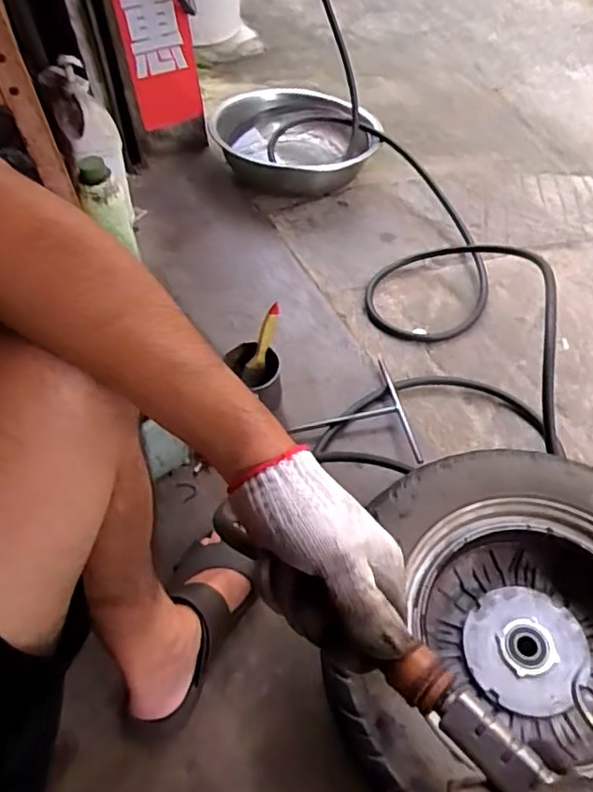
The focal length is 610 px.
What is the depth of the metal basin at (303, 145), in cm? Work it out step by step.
Edge pixels: (208, 130), (378, 143)
True size ≈ 35.1 cm
Apparent size = sqrt((378 - 208)^2 + (143 - 130)^2) = 170 px
Depth = focal length * true size / apparent size = 610 * 35.1 / 170 = 125.9 cm
